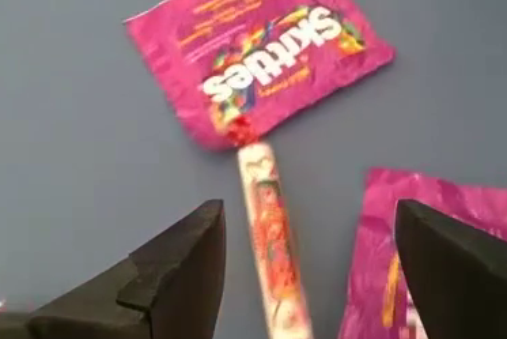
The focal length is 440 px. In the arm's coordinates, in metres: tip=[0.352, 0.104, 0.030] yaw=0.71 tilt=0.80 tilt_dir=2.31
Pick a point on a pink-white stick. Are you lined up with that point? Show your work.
Pink-white stick: pixel (273, 263)
Spot straight below the gripper: (307, 259)
Offset right in the image ≈ -0.010 m
Offset up in the image ≈ -0.003 m
Image right, in the arm's axes = (cos(yaw), sin(yaw)) = (cos(0.71), sin(0.71)) = (0.758, 0.652)
Image up, in the arm's axes = (-sin(yaw), cos(yaw)) = (-0.652, 0.758)
Move = offset right * image right + offset up * image up = -0.010 * (0.758, 0.652) + (-0.003) * (-0.652, 0.758) = (-0.006, -0.009) m
Goal = tip + move = (0.352, 0.104) + (-0.006, -0.009) = (0.346, 0.095) m
Distance to move = sqrt((-0.006)^2 + (-0.009)^2) = 0.011 m
Lined up (within 0.02 m)? 0.011 < 0.02, so yes
